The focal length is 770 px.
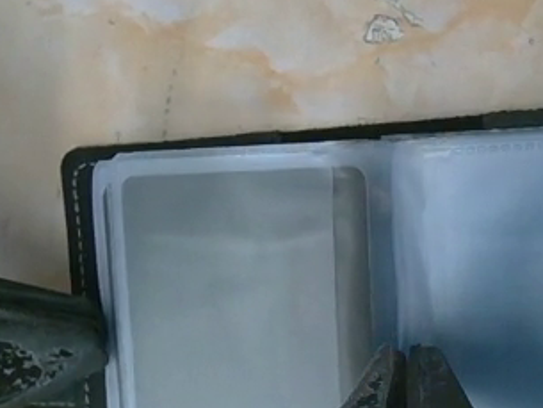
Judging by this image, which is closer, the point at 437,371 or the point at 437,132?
the point at 437,371

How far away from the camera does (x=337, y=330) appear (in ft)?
0.518

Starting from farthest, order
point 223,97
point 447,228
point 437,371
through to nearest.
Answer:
1. point 223,97
2. point 447,228
3. point 437,371

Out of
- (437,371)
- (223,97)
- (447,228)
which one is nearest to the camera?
(437,371)

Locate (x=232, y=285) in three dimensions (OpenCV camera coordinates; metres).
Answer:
(-0.008, 0.018, 0.169)

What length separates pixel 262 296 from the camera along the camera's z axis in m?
0.165

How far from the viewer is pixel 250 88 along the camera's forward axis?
17.0cm

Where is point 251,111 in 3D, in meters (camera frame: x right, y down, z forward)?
(-0.003, -0.020, 0.170)

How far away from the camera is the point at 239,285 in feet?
0.550

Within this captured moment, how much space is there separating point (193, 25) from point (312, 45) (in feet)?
0.095

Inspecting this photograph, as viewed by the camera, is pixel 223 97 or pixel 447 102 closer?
pixel 447 102

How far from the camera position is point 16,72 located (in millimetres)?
200

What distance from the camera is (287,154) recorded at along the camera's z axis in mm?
162

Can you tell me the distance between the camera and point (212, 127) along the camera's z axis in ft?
0.574

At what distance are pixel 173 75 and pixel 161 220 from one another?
0.105ft

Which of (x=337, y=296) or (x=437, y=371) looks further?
(x=337, y=296)

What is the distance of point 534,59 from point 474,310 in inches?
1.94

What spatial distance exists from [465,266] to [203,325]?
60mm

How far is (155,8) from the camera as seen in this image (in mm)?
181

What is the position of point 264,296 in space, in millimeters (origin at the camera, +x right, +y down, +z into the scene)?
(-1, 20, 165)

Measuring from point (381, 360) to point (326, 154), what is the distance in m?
0.047

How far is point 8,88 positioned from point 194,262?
6.7 centimetres

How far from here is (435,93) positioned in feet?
0.492
